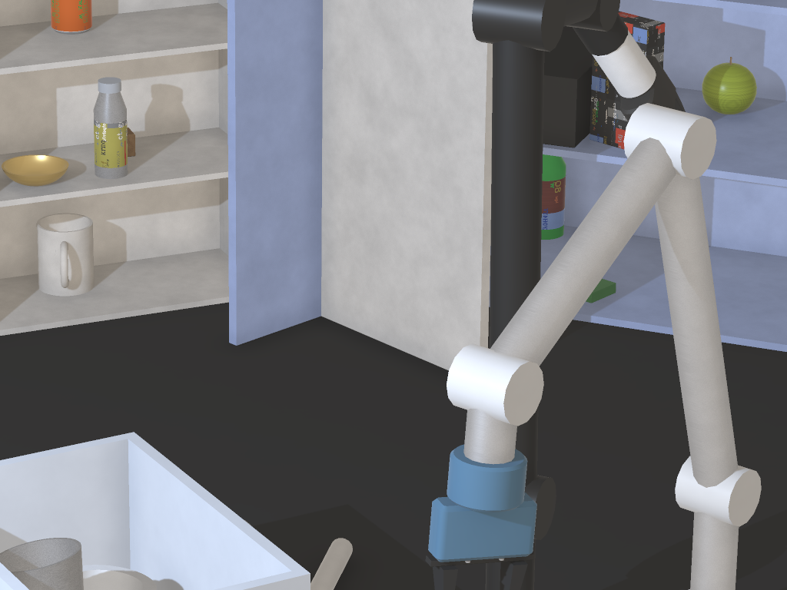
- Is it the case that the spot at (303, 467) lies farther from the camera than the spot at (718, 396)? Return JSON.
- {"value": true}
- Is it the case that the spot at (377, 267) lies farther from the camera than the spot at (187, 569)? Return JSON.
- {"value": true}
- Is it the case that the spot at (320, 484) lies farther from the camera than the spot at (432, 546)? Return JSON.
- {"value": true}
- How much distance separates the camera from the spot at (484, 403)? (in metres) Return JSON.
- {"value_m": 3.01}
- how far is it the spot at (377, 267) to the spot at (303, 467)
(in metres) Return JSON.
- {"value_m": 0.42}
